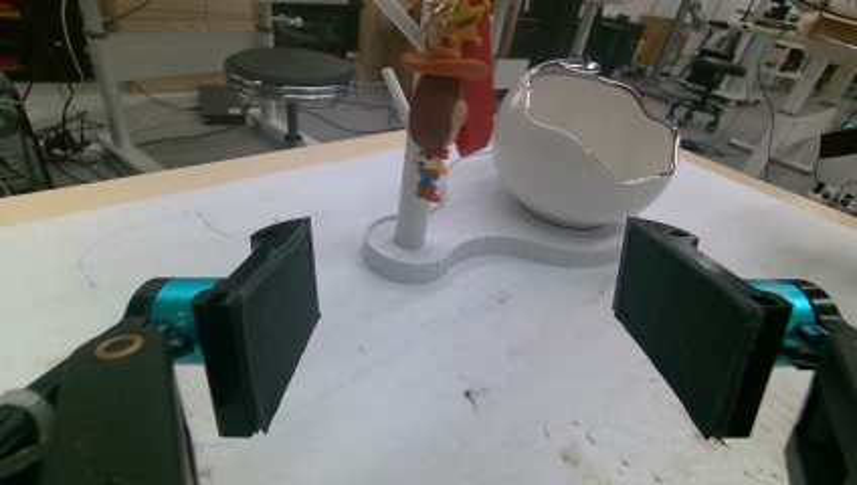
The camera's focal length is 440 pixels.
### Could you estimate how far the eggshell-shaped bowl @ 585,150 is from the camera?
0.275 m.

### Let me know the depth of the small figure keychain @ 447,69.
0.193 m.

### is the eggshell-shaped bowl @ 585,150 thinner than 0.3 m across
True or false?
True.

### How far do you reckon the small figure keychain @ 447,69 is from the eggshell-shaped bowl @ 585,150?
0.123 m.

